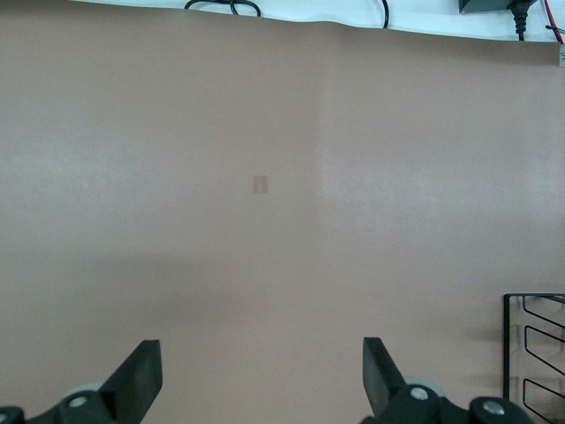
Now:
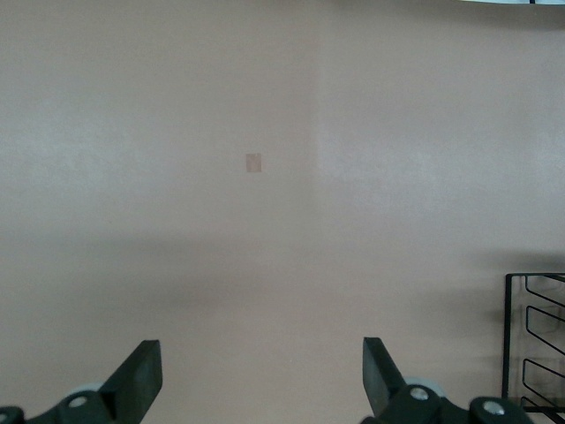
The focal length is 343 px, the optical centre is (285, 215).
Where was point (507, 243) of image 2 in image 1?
[504, 264]
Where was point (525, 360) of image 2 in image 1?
[525, 380]
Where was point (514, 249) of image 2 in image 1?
[511, 270]
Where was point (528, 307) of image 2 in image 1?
[526, 327]
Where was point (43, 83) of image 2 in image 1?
[62, 107]
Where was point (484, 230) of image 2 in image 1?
[481, 251]
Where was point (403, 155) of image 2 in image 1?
[403, 178]
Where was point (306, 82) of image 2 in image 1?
[312, 109]
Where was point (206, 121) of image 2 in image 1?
[215, 144]
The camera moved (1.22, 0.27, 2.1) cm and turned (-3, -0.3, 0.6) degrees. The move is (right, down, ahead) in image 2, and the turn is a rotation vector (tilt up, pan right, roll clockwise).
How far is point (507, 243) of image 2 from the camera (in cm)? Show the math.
Same point in image 1: (504, 264)
Lens distortion: small
Corrected for the turn = (504, 264) rotated by (3, 0.3, -0.6) degrees = (506, 244)
Disparity in x = 506 - 507 = -1 px, too small to triangulate
Estimated depth ≈ 55.5 cm
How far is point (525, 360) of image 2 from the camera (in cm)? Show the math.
Same point in image 1: (525, 380)
Lens distortion: small
Corrected for the turn = (525, 380) rotated by (3, 0.3, -0.6) degrees = (524, 357)
Disparity in y = 357 - 360 = -3 px, too small to triangulate
Estimated depth ≈ 56.1 cm
